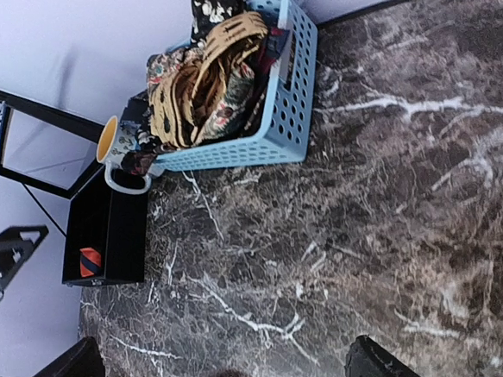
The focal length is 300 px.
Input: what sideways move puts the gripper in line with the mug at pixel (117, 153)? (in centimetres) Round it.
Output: left 18 centimetres
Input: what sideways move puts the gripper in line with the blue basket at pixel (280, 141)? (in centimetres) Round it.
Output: right 5 centimetres
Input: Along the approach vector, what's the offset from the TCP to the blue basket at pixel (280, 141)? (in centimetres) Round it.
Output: 21 centimetres
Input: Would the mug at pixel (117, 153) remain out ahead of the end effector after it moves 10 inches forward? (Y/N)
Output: Y
